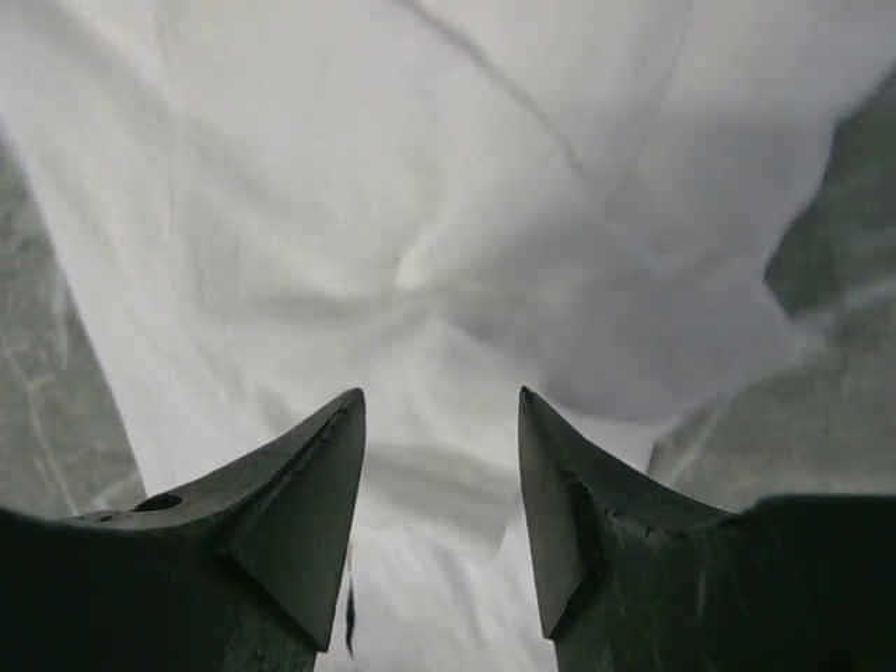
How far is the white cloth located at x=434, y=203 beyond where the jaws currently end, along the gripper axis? 4.9 centimetres
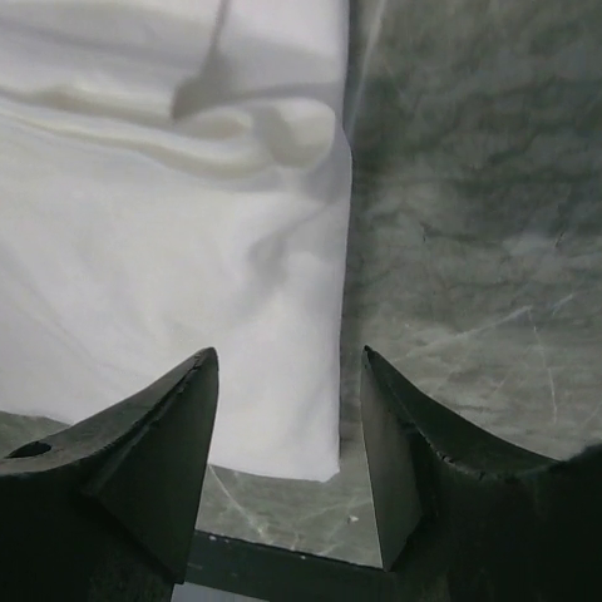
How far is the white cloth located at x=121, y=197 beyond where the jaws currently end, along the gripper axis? 5.3 centimetres
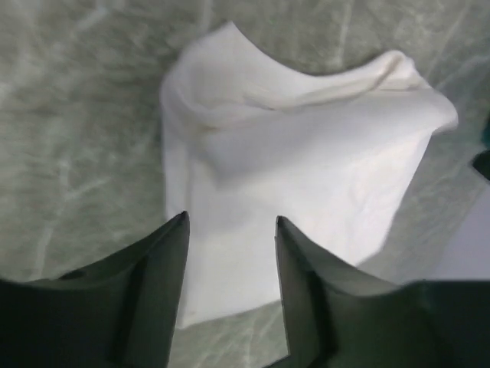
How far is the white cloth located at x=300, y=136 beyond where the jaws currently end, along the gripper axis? 8.5 centimetres
